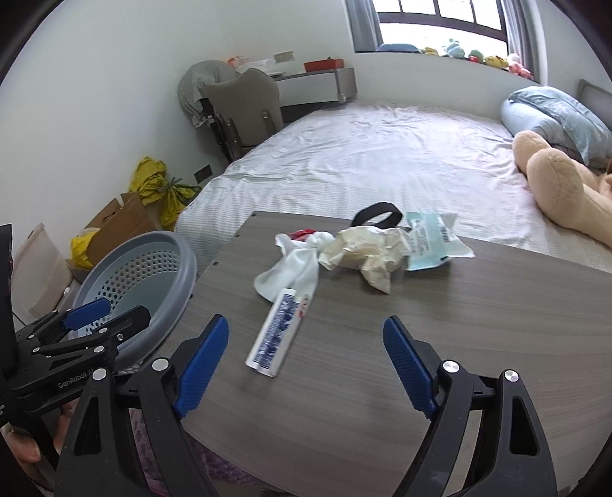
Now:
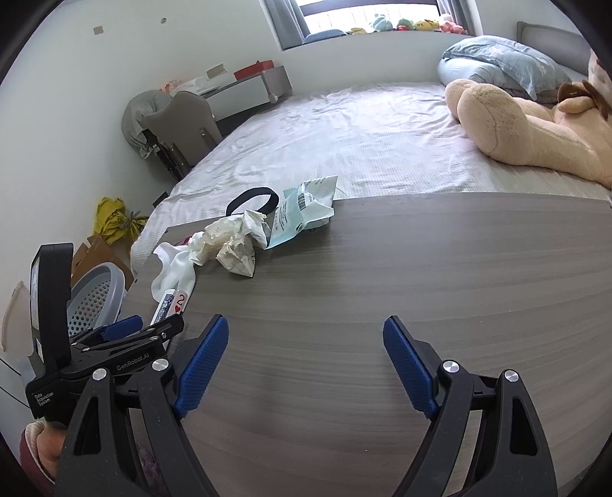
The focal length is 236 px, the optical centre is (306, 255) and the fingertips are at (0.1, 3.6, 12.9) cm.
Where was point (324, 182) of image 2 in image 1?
[449, 218]
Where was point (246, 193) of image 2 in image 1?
[376, 206]
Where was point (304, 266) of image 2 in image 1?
[436, 293]
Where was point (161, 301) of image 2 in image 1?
[277, 300]
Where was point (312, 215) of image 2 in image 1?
[454, 251]
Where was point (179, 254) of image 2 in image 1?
[297, 250]
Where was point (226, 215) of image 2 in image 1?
[357, 222]
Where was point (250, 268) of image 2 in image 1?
[389, 286]
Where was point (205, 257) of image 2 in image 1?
[338, 263]
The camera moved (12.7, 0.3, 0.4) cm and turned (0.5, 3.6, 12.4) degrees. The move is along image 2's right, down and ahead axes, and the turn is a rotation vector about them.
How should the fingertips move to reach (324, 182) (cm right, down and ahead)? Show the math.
Same point in image 1: (449, 218)
Lens distortion: too large to triangulate
Estimated depth ≈ 24.1 cm
Right of the camera ≈ 2.0 cm
Down from the camera ≈ -7.8 cm
Offset = (right, down, depth) - fingertips = (2.0, -7.8, 24.1) - (0.1, 3.6, 12.9) = (1.9, -11.4, 11.2) cm
Would the fingertips close on that exact spot? no
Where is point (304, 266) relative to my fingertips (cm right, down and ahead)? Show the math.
Same point in image 1: (436, 293)
Lens distortion: too large to triangulate
Estimated depth ≈ 21.7 cm
Right of the camera = (x - centre x) × depth / focal length = (304 - 306) × 21.7 / 236 = -0.2 cm
Down from the camera = (y - centre y) × depth / focal length = (266 - 255) × 21.7 / 236 = 1.0 cm
Offset = (right, down, depth) - fingertips = (-0.2, 1.0, 21.7) - (0.1, 3.6, 12.9) = (-0.3, -2.6, 8.8) cm
Would the fingertips close on that exact spot? no
